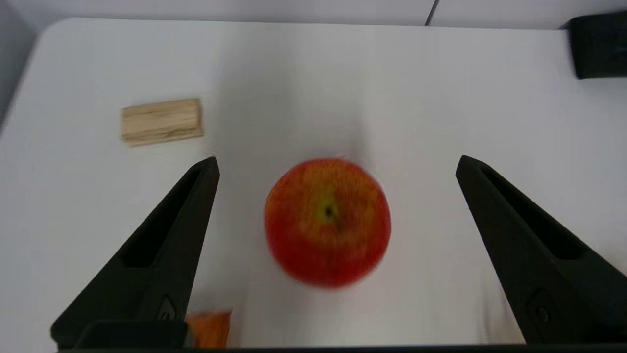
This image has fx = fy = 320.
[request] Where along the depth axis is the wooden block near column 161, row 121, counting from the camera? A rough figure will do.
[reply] Around 257 mm
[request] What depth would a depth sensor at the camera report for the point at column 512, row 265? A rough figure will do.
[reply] Around 88 mm
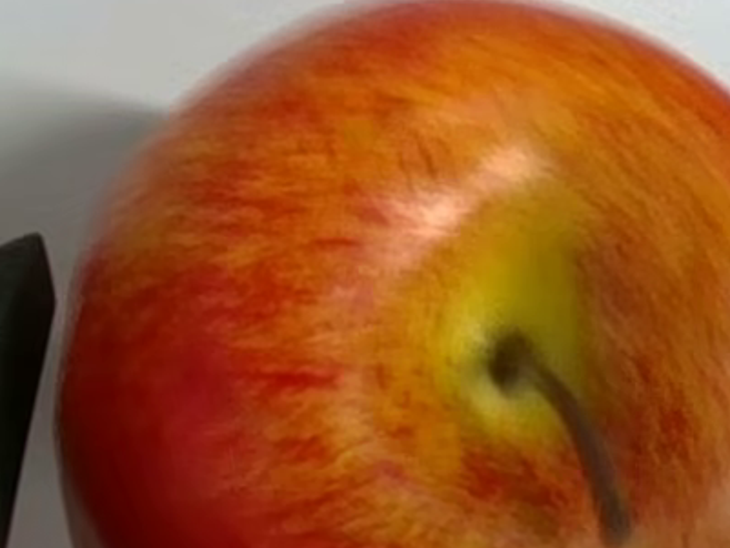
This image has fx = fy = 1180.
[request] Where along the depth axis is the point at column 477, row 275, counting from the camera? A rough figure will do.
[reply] Around 92 mm
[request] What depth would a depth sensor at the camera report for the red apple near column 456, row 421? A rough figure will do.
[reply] Around 92 mm
